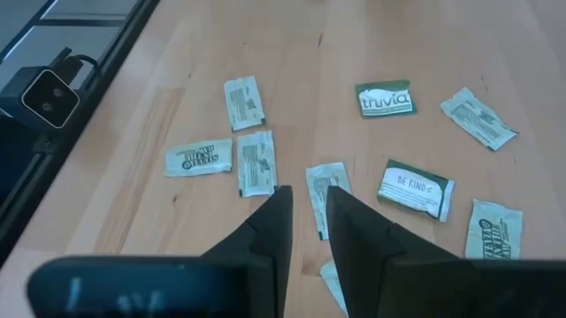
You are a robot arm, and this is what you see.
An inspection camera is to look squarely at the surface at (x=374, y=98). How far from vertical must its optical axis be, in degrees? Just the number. 6
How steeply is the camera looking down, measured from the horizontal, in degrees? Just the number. 59
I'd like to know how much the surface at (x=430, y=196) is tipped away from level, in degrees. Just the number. 3
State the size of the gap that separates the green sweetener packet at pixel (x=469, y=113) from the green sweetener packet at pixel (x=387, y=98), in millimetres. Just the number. 23
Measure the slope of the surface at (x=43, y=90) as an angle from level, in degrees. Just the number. 82
